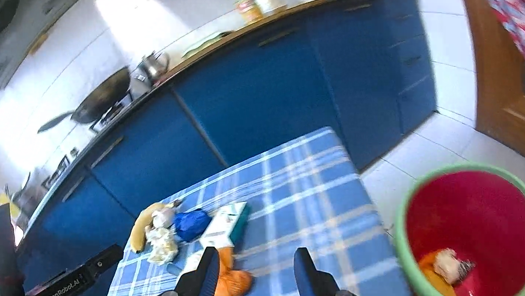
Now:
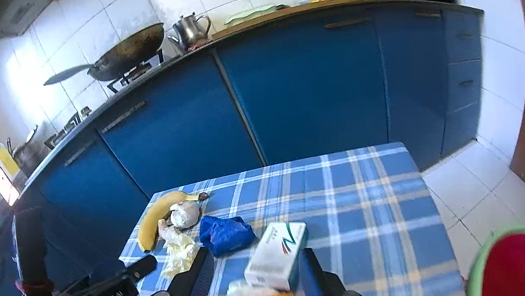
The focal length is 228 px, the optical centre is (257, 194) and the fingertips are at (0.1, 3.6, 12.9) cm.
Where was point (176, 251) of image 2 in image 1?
[157, 241]
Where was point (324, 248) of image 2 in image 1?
[261, 217]
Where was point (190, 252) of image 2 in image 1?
[166, 238]
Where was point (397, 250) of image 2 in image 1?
[318, 206]
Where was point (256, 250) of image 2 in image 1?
[210, 226]
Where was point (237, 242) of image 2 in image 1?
[200, 226]
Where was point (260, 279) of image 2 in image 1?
[211, 242]
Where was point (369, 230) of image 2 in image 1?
[295, 196]
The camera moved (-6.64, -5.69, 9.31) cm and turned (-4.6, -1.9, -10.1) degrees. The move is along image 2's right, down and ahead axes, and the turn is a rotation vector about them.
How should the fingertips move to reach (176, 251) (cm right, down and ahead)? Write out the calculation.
Same point in image 1: (157, 241)
Lens distortion: small
Corrected for the turn = (157, 241) rotated by (4.6, 1.9, 10.1) degrees = (162, 205)
Shift in y = 205 - 251 = -46 px
Pixels from centre = 205 - 194 = 11 px
Depth = (focal length * move down - pixels from centre * move ahead) / shift = (228 * (-5.69) - 11 * 9.31) / (-46) = (-1297.32 - 102.41) / (-46) = -1399.73 / (-46) = 30.4 cm
Right of the camera: about -11.6 cm
Down from the camera: about 8.1 cm
From the fingertips = (right, down, depth) - fingertips = (-11.6, 8.1, 30.4) - (0.1, 3.6, 12.9) = (-11.7, 4.5, 17.5) cm
Is that point where the fingertips would close? no
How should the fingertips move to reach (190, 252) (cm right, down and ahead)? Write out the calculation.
Same point in image 1: (166, 238)
Lens distortion: small
Corrected for the turn = (166, 238) rotated by (4.6, 1.9, 10.1) degrees = (171, 203)
Shift in y = 203 - 252 = -49 px
Pixels from centre = 203 - 194 = 9 px
Depth = (focal length * move down - pixels from centre * move ahead) / shift = (228 * (-5.69) - 9 * 9.31) / (-49) = (-1297.32 - 83.79) / (-49) = -1381.11 / (-49) = 28.2 cm
Right of the camera: about -8.8 cm
Down from the camera: about 7.5 cm
From the fingertips = (right, down, depth) - fingertips = (-8.8, 7.5, 28.2) - (0.1, 3.6, 12.9) = (-8.9, 3.9, 15.3) cm
Is that point where the fingertips would close? no
